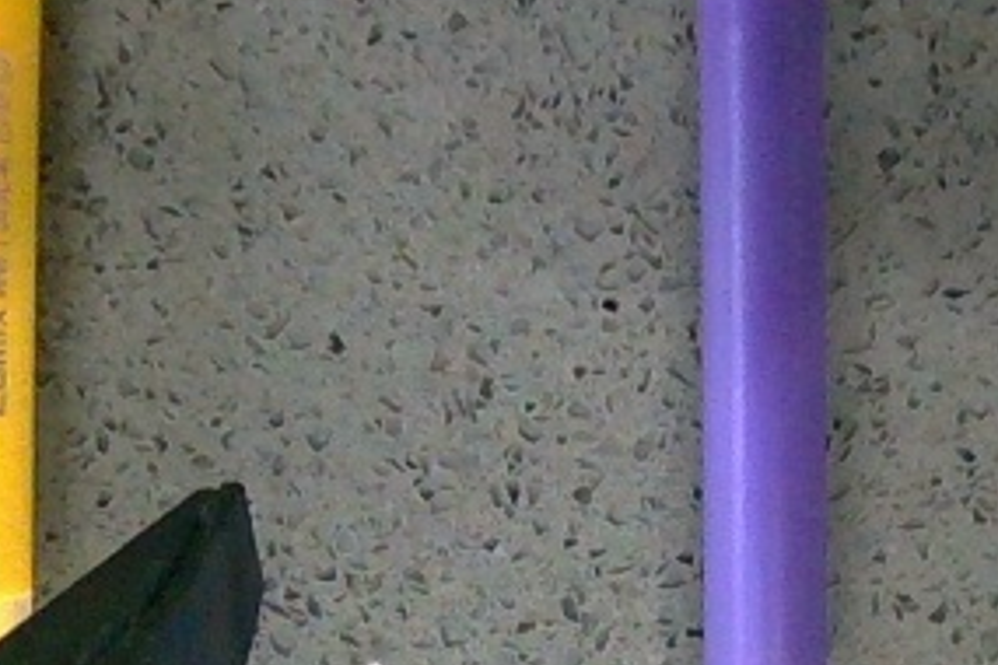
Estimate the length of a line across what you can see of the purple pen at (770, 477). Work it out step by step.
True size ≈ 1.5 cm
Edges: (706, 478), (825, 477)
Size in pixels = √((825 - 706)² + (478 - 477)²) = 119 px
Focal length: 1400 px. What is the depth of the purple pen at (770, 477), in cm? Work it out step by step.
Depth = focal length × true size / size in pixels = 1400 × 1.5 / 119 = 17.6 cm
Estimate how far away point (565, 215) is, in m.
0.182
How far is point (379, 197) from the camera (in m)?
0.182
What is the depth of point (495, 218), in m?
0.182
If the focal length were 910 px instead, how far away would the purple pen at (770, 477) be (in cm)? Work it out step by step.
Depth = focal length × true size / size in pixels = 910 × 1.5 / 119 = 11.5 cm
